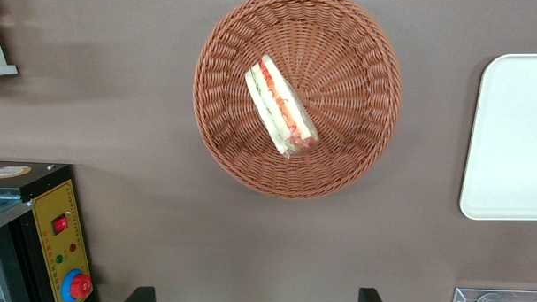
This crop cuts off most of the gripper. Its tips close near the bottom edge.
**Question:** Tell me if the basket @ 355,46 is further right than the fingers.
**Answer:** Yes

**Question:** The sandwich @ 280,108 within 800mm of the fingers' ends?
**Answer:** Yes

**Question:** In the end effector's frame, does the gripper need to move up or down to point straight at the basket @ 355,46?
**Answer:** up

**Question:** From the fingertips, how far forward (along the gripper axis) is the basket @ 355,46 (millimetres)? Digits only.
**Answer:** 361

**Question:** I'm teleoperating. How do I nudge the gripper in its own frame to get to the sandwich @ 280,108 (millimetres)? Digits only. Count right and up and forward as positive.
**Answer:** [7, 100, 299]

